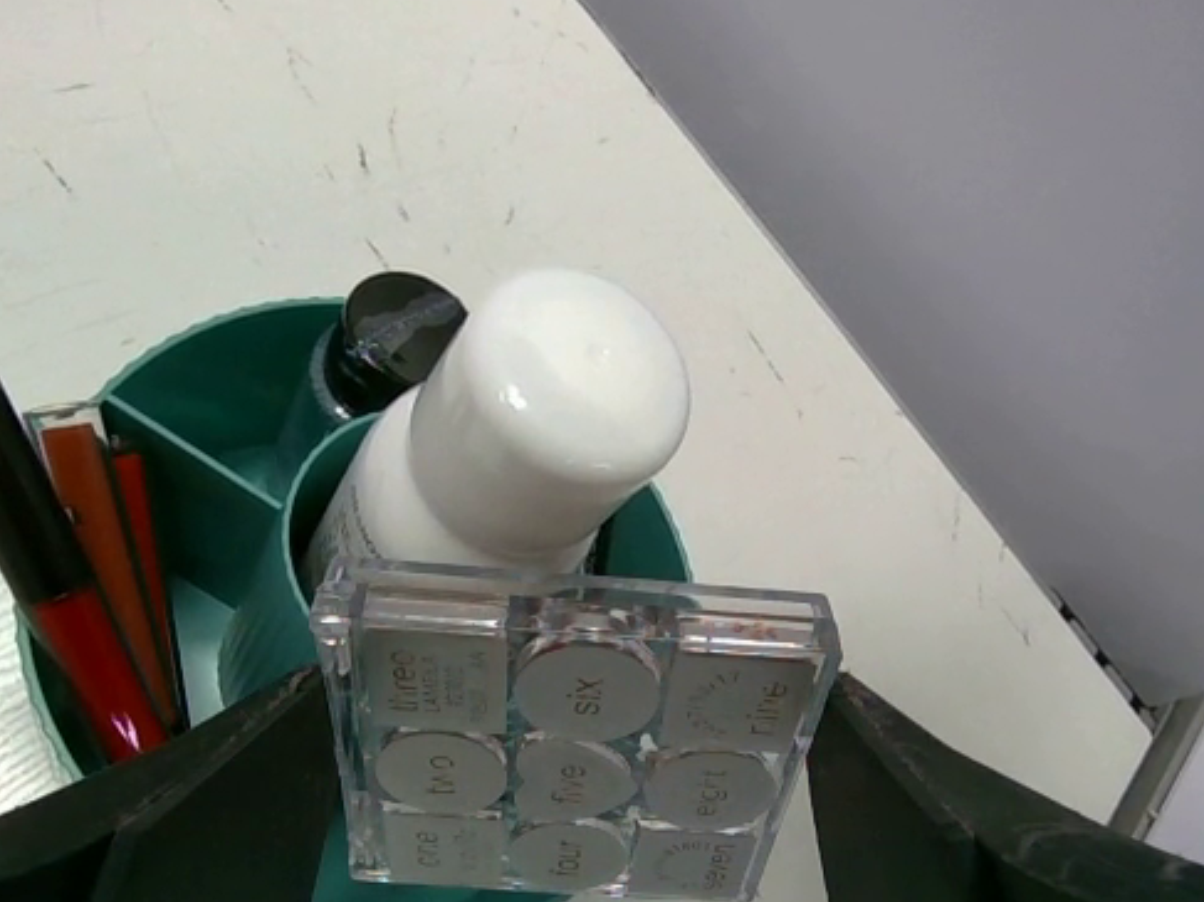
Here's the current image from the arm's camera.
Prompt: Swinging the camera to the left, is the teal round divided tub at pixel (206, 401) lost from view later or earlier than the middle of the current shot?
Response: later

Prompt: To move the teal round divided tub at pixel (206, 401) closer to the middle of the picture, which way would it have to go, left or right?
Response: right

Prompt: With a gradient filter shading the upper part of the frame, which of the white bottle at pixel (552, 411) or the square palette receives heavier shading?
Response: the white bottle

